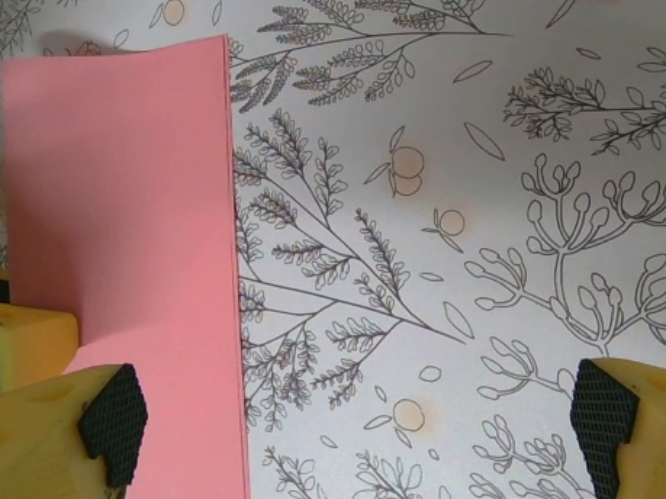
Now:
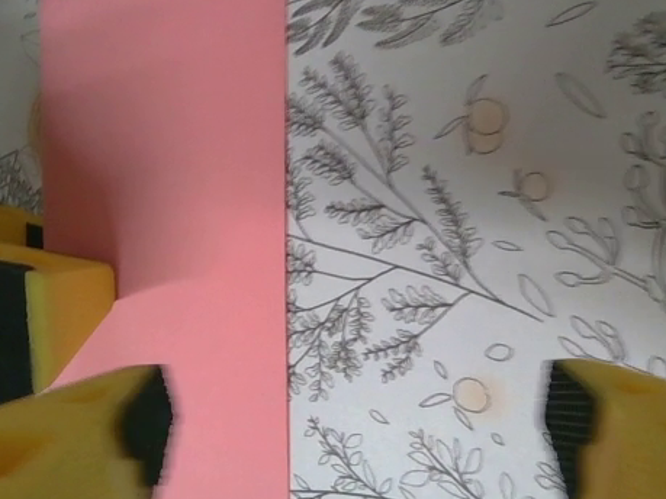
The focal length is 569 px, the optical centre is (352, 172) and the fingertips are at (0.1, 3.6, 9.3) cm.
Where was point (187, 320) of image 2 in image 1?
[149, 362]
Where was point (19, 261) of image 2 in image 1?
out of view
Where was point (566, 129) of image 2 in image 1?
[475, 171]
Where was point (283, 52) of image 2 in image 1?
[228, 111]
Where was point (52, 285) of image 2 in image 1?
[18, 337]
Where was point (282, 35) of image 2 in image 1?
[226, 95]
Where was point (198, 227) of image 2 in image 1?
[156, 273]
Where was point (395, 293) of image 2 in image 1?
[337, 325]
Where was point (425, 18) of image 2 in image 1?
[350, 77]
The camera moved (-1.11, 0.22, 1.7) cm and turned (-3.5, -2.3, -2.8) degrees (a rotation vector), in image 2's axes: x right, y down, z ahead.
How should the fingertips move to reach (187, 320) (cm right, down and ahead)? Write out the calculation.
In image 1: (149, 362)
Lens distortion: small
Without the rotation = (149, 362) rotated by (3.5, 2.3, 2.8) degrees = (170, 313)
Shift in x = 170 - 187 = -17 px
Pixels from centre = 170 - 352 = -182 px
Depth = (focal length * move right - pixels from centre * move ahead) / shift = (569 * (-1.11) - (-182) * 1.7) / (-17) = (-631.59 - (-309.4)) / (-17) = -322.19 / (-17) = 19.0 cm
Right of the camera = (x - centre x) * depth / focal length = (187 - 352) * 19.0 / 569 = -5.5 cm
Down from the camera = (y - centre y) * depth / focal length = (320 - 172) * 19.0 / 569 = 4.9 cm
Offset = (right, down, depth) - fingertips = (-5.5, 4.9, 19.0) - (0.1, 3.6, 9.3) = (-5.6, 1.3, 9.7) cm
Between the fingers? no
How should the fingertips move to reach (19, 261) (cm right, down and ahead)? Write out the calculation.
In image 1: out of view, so can't triangulate
Estimated depth ~ 15.3 cm
Right of the camera = (x - centre x) * depth / focal length = (19 - 352) * 15.3 / 569 = -9.0 cm
Down from the camera = (y - centre y) * depth / focal length = (261 - 172) * 15.3 / 569 = 2.4 cm
Offset = (right, down, depth) - fingertips = (-9.0, 2.4, 15.3) - (0.1, 3.6, 9.3) = (-9.1, -1.2, 6.0) cm
Between the fingers? no
